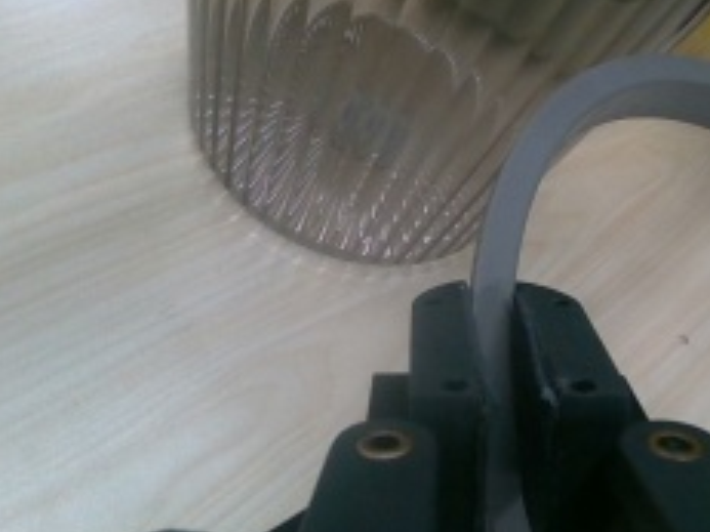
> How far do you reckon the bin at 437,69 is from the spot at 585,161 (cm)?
22 cm
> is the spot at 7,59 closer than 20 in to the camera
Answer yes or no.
Yes
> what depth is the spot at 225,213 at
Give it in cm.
30 cm
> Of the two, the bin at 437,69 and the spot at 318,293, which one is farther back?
The spot at 318,293
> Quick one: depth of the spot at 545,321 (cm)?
9 cm
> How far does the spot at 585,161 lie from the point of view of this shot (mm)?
386 mm
